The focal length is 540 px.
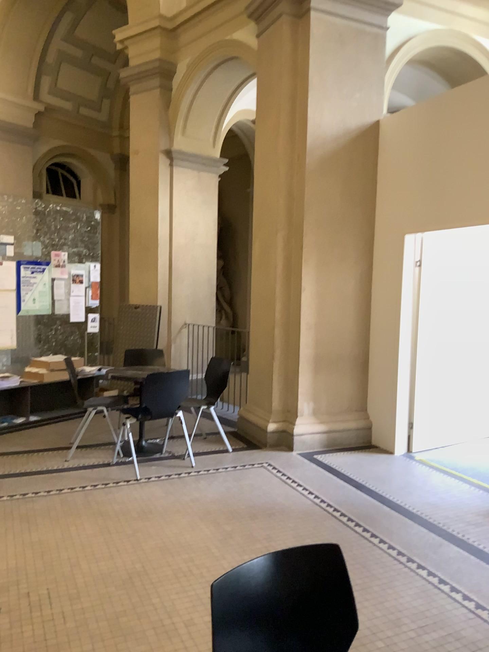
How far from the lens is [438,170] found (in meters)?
4.45

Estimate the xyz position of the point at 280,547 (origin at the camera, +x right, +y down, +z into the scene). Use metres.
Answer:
(0.20, 1.29, 3.13)

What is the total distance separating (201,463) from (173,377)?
822 mm

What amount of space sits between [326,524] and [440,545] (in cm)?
68

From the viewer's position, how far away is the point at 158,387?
4215 millimetres

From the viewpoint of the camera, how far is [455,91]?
169 inches

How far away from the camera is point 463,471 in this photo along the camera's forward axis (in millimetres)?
4285

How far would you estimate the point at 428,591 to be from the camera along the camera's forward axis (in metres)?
2.67

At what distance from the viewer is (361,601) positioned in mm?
2570

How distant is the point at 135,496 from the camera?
3748 millimetres

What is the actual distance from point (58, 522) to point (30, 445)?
1578 millimetres

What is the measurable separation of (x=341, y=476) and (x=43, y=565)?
2.33 meters

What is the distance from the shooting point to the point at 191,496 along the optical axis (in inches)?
149

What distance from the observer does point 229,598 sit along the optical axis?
49.9 inches

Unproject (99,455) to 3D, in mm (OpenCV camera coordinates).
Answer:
(-1230, 1109, 4551)

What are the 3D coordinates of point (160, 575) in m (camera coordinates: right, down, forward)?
(-0.43, 1.28, 2.75)
